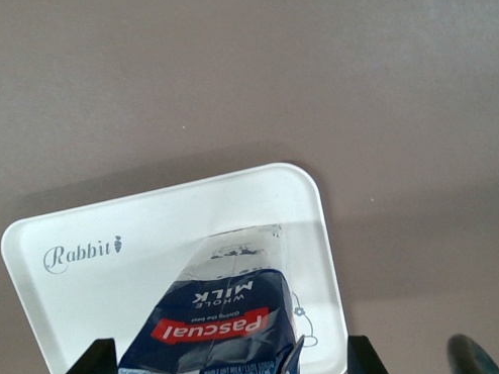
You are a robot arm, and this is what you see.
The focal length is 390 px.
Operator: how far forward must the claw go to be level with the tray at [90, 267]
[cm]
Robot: 20cm.
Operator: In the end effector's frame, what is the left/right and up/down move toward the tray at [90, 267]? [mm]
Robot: 146mm left, 27mm down.
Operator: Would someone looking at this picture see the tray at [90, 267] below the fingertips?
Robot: No.
